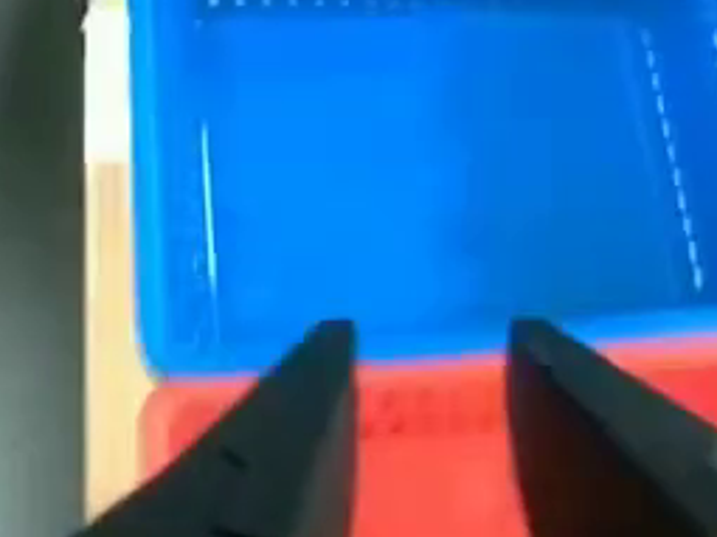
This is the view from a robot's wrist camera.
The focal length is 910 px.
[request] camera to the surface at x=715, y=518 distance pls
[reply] 0.062 m
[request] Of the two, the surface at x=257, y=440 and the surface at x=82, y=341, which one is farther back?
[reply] The surface at x=82, y=341
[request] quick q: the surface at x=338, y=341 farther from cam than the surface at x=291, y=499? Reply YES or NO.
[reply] YES
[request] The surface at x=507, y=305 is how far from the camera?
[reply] 0.372 m
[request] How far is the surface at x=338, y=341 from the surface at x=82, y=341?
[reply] 0.301 m
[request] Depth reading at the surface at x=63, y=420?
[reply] 0.371 m
